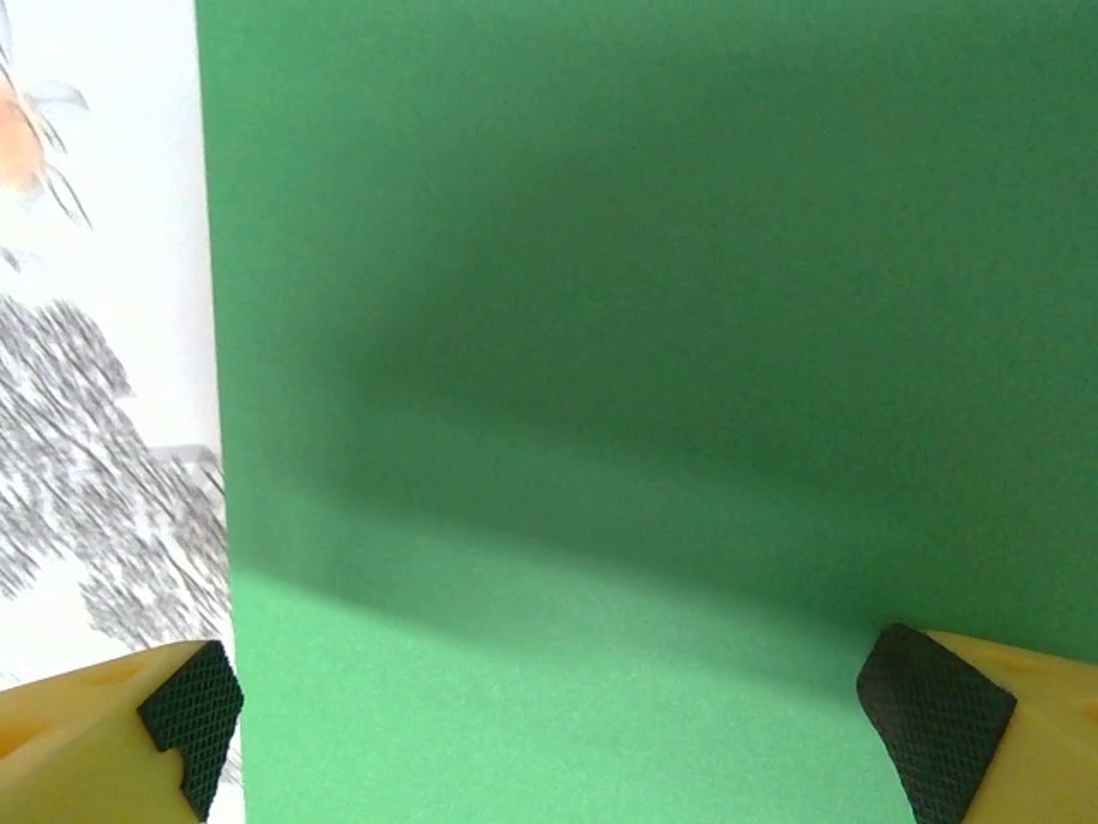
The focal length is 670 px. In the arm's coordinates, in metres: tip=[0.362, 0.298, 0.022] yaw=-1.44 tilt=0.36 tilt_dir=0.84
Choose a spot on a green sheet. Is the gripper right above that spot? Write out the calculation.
Green sheet: at (657, 335)
Going straight down, the gripper lands at: (576, 634)
Error right in the picture ≈ 0.011 m
Error up in the picture ≈ 0.045 m
Picture right, in the arm's axes = (cos(yaw), sin(yaw)) = (cos(-1.44), sin(-1.44)) = (0.130, -0.991)
Picture up, in the arm's axes = (-sin(yaw), cos(yaw)) = (0.991, 0.130)
Move = error right · picture right + error up · picture up = 0.011 · (0.130, -0.991) + 0.045 · (0.991, 0.130) = (0.046, -0.005) m
Target = tip + move = (0.362, 0.298) + (0.046, -0.005) = (0.408, 0.293) m
Length of the move = √(0.046² + (-0.005)²) = 0.046 m
Lined up (within 0.02 m)? 0.046 ≥ 0.02, so no
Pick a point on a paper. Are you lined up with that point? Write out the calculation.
Paper: at (112, 498)
Going straight down, the gripper lands at: (576, 634)
Error right in the picture ≈ -0.083 m
Error up in the picture ≈ 0.017 m
Picture right, in the arm's axes = (cos(yaw), sin(yaw)) = (cos(-1.44), sin(-1.44)) = (0.130, -0.991)
Picture up, in the arm's axes = (-sin(yaw), cos(yaw)) = (0.991, 0.130)
Move = error right · picture right + error up · picture up = -0.083 · (0.130, -0.991) + 0.017 · (0.991, 0.130) = (0.006, 0.084) m
Target = tip + move = (0.362, 0.298) + (0.006, 0.084) = (0.368, 0.382) m
Length of the move = √(0.006² + 0.084²) = 0.084 m
Lined up (within 0.02 m)? 0.084 ≥ 0.02, so no
